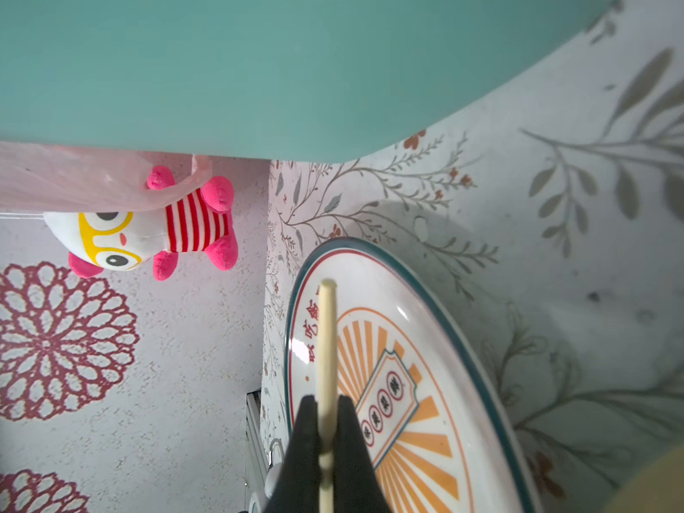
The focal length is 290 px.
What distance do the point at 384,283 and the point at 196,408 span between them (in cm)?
50.3

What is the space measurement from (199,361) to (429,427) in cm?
45.6

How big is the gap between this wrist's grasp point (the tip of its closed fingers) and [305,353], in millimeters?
136

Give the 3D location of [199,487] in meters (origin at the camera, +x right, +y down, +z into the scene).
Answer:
(-0.265, 0.396, 0.520)

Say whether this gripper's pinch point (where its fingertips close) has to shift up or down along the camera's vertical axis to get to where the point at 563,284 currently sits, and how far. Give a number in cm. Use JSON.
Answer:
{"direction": "up", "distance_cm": 4.1}

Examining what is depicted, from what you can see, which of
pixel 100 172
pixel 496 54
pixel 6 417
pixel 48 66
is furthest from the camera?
pixel 6 417

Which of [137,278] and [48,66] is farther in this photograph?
[137,278]

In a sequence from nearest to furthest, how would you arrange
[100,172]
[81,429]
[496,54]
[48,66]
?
[48,66]
[496,54]
[100,172]
[81,429]

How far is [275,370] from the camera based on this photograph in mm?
353

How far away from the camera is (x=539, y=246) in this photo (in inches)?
3.66

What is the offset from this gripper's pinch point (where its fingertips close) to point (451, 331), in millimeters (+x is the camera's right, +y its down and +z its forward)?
(39, -27, -3)

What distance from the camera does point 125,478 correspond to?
17.80 inches

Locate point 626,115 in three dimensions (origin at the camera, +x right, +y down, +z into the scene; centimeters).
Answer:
(7.1, -3.3, 7.5)

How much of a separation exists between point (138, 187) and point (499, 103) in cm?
16.5

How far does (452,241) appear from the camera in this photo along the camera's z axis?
121 millimetres

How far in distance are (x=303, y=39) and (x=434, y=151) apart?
8.1 cm

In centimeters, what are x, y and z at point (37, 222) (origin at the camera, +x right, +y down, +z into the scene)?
(-38.0, -3.9, 33.6)

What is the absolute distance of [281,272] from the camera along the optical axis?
32.7 centimetres

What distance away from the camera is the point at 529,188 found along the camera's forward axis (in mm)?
95

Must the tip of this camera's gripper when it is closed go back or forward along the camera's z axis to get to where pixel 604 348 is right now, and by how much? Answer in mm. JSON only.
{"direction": "back", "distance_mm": 17}

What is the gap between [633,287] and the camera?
0.07m

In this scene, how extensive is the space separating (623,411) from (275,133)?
13.3 centimetres

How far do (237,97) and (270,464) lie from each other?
0.43m

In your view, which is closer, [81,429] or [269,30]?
[269,30]

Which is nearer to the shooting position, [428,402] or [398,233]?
[428,402]

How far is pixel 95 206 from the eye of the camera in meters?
0.13

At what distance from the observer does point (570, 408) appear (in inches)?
3.34
